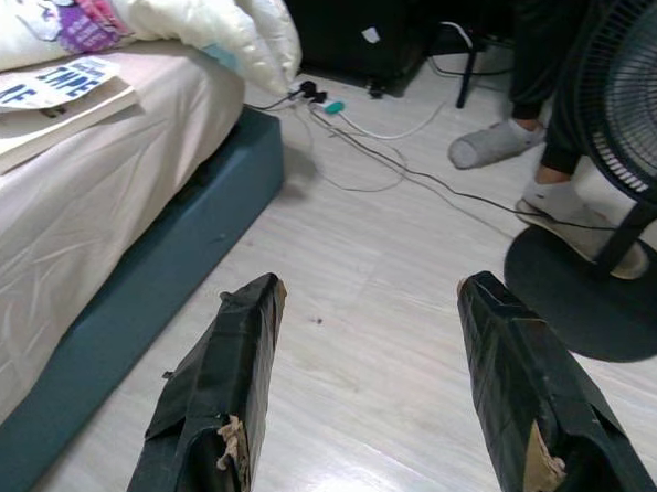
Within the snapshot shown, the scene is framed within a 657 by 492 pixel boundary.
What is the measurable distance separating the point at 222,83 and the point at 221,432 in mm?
764

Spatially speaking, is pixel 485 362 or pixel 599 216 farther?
pixel 599 216

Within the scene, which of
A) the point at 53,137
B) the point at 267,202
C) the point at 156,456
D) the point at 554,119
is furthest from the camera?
the point at 267,202

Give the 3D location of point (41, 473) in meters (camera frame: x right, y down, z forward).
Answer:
(-0.457, 0.363, 0.721)

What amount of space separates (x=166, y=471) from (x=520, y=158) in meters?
1.19

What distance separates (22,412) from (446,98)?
1199mm

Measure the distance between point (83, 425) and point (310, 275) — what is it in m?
0.48

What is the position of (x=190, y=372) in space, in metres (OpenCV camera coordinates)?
(-0.022, 0.020, 0.071)

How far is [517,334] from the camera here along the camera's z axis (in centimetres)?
7.6

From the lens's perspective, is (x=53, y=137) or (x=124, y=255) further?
(x=124, y=255)

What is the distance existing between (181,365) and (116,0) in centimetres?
69.2

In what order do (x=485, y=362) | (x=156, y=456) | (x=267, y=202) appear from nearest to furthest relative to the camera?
(x=156, y=456)
(x=485, y=362)
(x=267, y=202)

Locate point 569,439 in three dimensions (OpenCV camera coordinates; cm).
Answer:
(3.3, 2.6, 6.2)

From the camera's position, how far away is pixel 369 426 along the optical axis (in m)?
0.74

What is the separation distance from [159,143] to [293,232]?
1.326ft

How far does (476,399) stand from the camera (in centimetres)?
9.8

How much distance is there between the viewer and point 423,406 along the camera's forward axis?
75.9cm

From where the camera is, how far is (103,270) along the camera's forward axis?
640 mm

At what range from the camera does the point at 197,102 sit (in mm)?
706

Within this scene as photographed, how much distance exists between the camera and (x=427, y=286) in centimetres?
90.5

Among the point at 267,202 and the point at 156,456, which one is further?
the point at 267,202

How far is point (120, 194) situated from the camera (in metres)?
0.63

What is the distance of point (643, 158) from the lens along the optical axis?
2.010 feet
